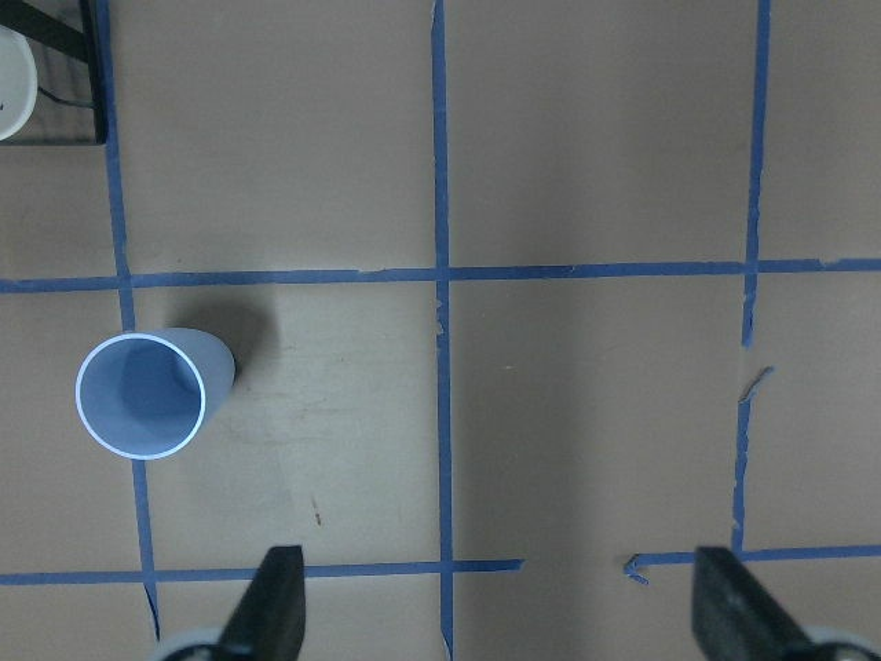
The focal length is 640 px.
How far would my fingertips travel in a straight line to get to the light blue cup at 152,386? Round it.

0.39 metres.

